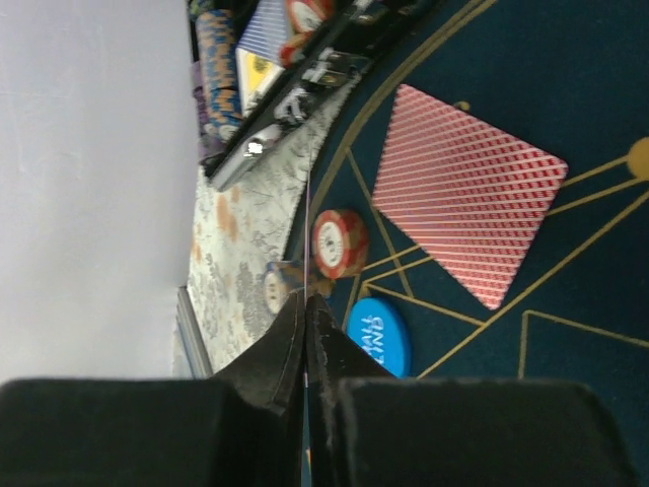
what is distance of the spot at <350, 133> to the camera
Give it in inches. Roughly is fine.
Roughly 10 in from the viewpoint.
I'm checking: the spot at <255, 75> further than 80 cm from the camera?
No
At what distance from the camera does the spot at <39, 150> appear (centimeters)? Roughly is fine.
The depth is 53 cm.
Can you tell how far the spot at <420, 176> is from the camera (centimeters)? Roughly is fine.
The camera is 20 cm from the spot at <420, 176>.
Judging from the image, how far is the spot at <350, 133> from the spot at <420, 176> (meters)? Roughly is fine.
Approximately 0.06 m.
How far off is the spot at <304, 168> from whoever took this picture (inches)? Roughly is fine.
Approximately 13 in.
